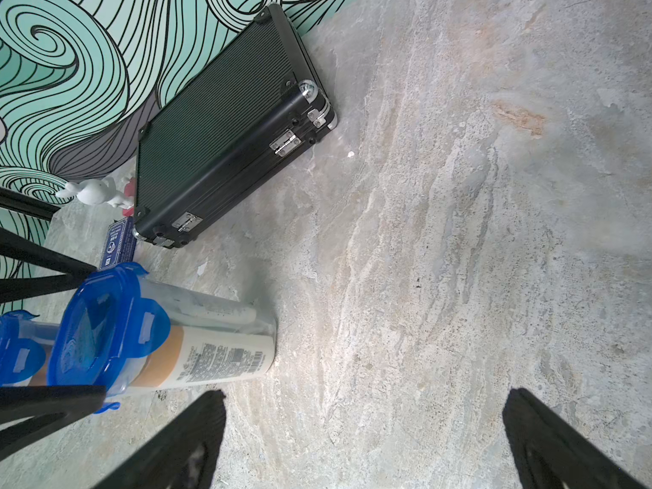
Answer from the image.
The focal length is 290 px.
Any idea how far the surface at (83, 226) is from the surface at (546, 237)? Roughly is fine. Write numbers in words.
Answer: thirty-two inches
How far is it from the surface at (463, 67) over to the surface at (178, 283)? Roughly is fine. Write numbers in words.
Answer: seventeen inches
So how far away from us is the surface at (178, 283) in this picture? Roughly is fine. Write numbers in words.
Answer: seventeen inches
Going by depth from the camera, is the surface at (525, 164) the nearer one relative to the surface at (83, 226)? Yes or no?
Answer: yes
What's the depth of the surface at (233, 247) in this frame? Roughly is fine. Write numbers in words.
Answer: fifteen inches
Estimate, in the real 3D scene, the distance from the surface at (285, 449) to the surface at (233, 247). Roughly is fine. Write numbers in words.
Answer: nine inches
Which sits in front relative to the camera, the surface at (546, 237) or the surface at (285, 449)?
Answer: the surface at (546, 237)
how far away is the surface at (463, 67) from the camera in this shot
Roughly is fine. Write numbers in words.
Answer: eleven inches
